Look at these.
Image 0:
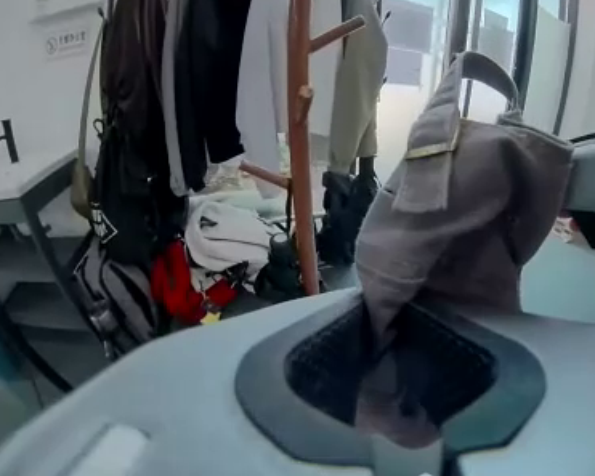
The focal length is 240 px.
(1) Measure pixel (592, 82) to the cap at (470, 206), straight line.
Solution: 114.6 in or so.
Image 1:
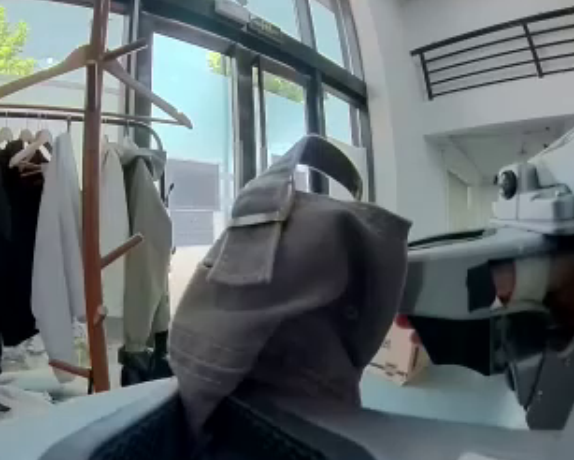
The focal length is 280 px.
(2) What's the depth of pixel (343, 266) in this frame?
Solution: Its depth is about 3.9 in.
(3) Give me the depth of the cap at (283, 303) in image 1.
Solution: Estimated at 3.6 in.
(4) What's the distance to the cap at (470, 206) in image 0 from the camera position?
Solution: Estimated at 2.9 in.
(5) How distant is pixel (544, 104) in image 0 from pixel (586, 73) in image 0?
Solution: It's about 24.9 in.
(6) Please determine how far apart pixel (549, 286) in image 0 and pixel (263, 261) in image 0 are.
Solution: Just about 61.1 in.
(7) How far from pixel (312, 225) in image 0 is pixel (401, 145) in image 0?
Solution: ~46.9 in
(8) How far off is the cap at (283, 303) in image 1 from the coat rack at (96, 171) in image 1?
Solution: Estimated: 17.5 in.
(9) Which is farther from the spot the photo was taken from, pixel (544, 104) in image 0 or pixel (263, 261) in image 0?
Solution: My answer is pixel (544, 104) in image 0.
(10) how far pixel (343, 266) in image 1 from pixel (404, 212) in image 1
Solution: Just about 121.0 in.
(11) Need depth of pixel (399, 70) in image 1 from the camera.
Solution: That's 121.8 in.
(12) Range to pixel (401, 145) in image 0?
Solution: The depth is 51.4 in.
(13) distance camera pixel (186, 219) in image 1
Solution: About 58.4 in.
